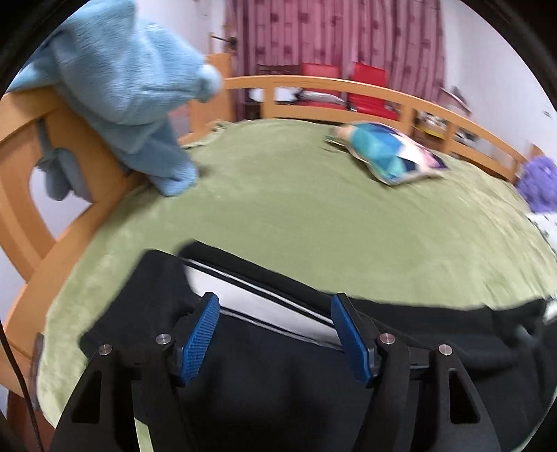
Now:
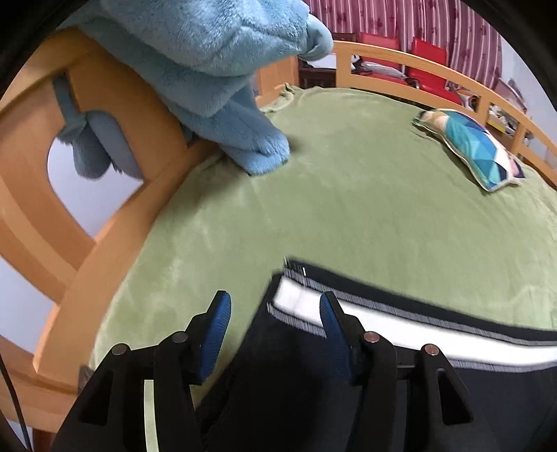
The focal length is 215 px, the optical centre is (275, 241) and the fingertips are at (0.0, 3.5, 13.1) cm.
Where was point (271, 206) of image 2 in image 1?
[173, 216]
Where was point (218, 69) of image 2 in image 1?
[130, 122]
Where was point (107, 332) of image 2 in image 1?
[57, 303]
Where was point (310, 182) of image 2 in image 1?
[207, 198]
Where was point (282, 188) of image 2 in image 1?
[184, 203]
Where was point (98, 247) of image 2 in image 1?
[58, 244]
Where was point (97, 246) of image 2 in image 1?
[57, 244]
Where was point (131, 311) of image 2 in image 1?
[74, 287]
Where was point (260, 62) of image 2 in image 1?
[160, 112]
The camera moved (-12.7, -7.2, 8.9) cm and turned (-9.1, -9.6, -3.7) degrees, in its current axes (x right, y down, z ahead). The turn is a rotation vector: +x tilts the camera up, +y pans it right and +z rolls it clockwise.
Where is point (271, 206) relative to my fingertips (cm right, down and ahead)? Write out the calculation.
Match in image 1: (173, 216)
Lens distortion: too large to triangulate
Estimated depth ≈ 32.3 cm
Right of the camera = (x − centre x) × depth ÷ focal length = (271 − 275) × 32.3 ÷ 215 = -0.6 cm
Down from the camera = (y − centre y) × depth ÷ focal length = (206 − 241) × 32.3 ÷ 215 = -5.3 cm
From the fingertips = (right, down, depth) − fingertips = (-0.6, -5.3, 32.3) − (0.0, 3.5, 13.1) = (-0.6, -8.8, 19.2) cm
Between the fingers? no
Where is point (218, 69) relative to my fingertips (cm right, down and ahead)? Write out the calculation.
Match in image 1: (130, 122)
Lens distortion: too large to triangulate
Estimated depth ≈ 16.9 cm
Right of the camera ≈ -6.2 cm
Down from the camera ≈ -18.6 cm
From the fingertips = (right, down, depth) − fingertips = (-6.2, -18.6, 16.9) − (0.0, 3.5, 13.1) = (-6.2, -22.1, 3.8) cm
Between the fingers? no
